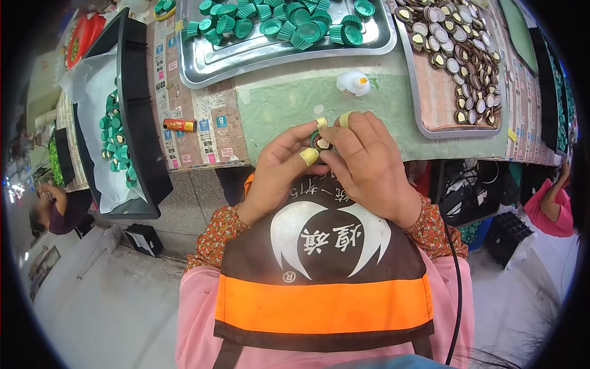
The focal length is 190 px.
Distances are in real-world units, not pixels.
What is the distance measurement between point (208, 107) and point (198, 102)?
0.03 m

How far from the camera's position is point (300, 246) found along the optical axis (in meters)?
0.23

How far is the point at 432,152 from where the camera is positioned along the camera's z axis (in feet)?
0.90

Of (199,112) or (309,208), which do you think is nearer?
(309,208)

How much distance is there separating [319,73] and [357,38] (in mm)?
84

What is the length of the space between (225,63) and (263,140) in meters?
0.15

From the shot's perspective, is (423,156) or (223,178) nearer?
(423,156)

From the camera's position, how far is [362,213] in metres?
0.24

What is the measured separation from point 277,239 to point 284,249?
0.049 feet

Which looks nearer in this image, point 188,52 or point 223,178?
point 188,52

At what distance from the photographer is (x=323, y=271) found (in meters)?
0.20

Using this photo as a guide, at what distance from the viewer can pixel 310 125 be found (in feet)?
0.80

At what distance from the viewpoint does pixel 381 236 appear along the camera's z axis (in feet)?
0.67

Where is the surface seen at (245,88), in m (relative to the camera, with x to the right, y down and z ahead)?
(-0.083, -0.155, 0.268)

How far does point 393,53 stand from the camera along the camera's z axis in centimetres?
21.3

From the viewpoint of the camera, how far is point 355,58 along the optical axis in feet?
0.75

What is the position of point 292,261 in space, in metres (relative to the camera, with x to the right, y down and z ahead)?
(-0.005, 0.093, 0.218)

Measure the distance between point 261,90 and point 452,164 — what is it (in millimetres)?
622

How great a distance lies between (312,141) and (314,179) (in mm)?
76

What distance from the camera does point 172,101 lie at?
28.5 centimetres

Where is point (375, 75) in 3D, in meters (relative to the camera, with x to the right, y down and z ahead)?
(0.119, -0.166, 0.235)
